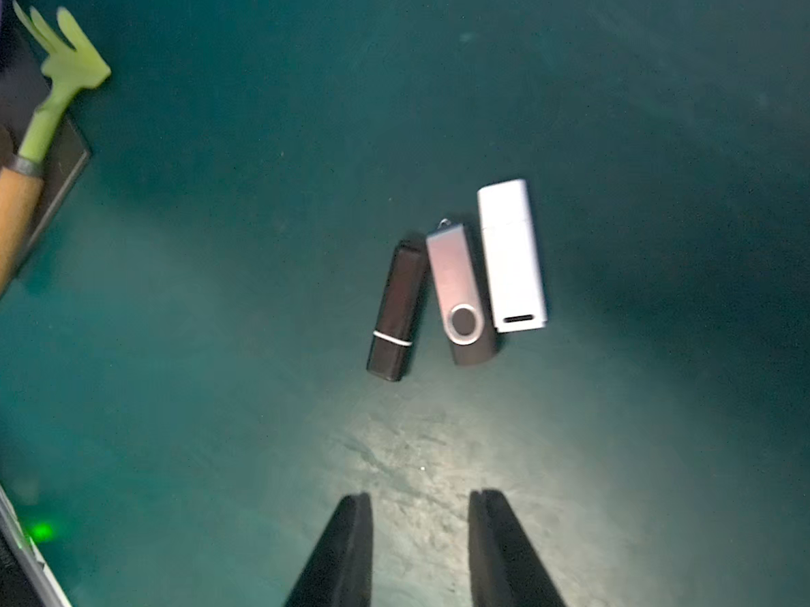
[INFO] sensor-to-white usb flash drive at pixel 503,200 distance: 190 mm
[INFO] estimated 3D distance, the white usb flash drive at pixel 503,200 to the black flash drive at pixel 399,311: 63 mm
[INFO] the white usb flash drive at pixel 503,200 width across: 21 mm
